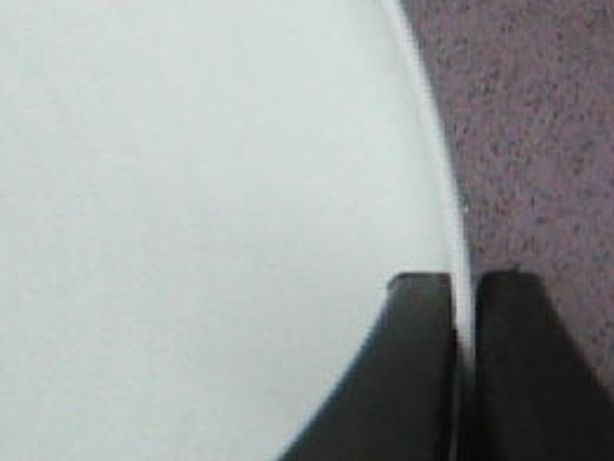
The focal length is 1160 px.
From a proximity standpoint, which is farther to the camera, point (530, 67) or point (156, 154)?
point (530, 67)

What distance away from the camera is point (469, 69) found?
0.512m

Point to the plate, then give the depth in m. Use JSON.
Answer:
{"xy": [3, 175], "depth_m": 0.158}

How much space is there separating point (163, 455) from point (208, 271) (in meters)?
0.023

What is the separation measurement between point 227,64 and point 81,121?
0.068 feet

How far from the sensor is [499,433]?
0.091 m

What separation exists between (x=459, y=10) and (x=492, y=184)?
3.57 inches

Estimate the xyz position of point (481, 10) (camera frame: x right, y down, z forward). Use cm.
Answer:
(7.9, -10.1, 52.5)

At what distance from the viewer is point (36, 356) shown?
160 mm

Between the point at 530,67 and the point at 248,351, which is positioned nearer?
the point at 248,351

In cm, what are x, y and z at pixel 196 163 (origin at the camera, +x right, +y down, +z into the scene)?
(-1.4, -0.9, 15.0)

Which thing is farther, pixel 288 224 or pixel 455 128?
pixel 455 128

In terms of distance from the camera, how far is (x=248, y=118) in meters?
0.147

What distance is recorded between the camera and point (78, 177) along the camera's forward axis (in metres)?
0.155

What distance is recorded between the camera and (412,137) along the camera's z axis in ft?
0.459

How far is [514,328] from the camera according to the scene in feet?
0.337

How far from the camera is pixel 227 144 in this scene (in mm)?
148

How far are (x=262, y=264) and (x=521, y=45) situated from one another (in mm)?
390
